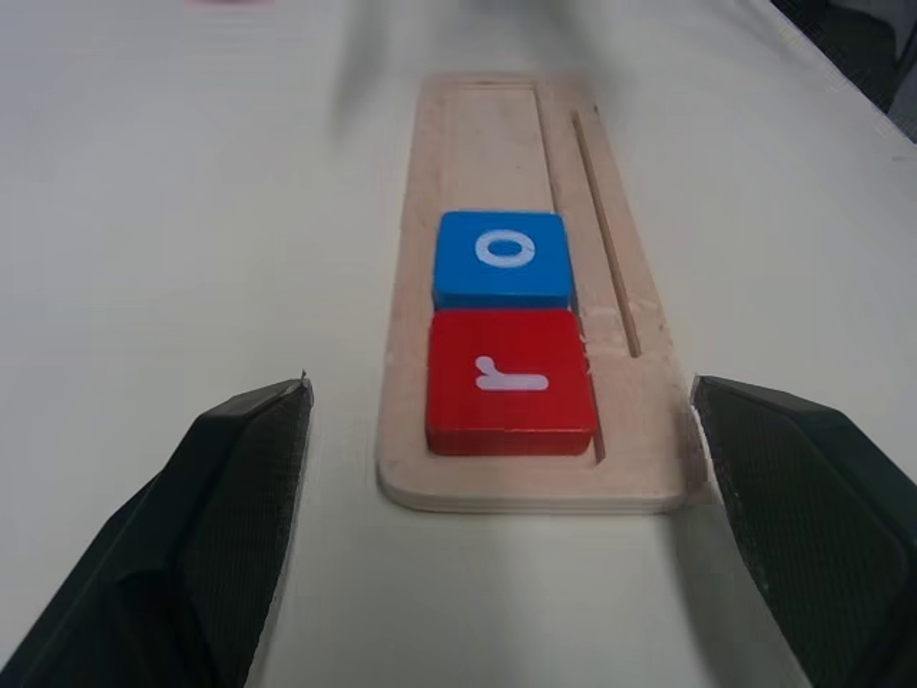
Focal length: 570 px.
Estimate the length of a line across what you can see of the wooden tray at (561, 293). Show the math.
Physical size ≈ 6.6 cm
Edge pixels: (394, 293), (656, 293)
Apparent size = 656 - 394 = 262 px
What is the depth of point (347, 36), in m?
0.253
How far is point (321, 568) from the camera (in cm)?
10.0
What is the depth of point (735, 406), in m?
0.089
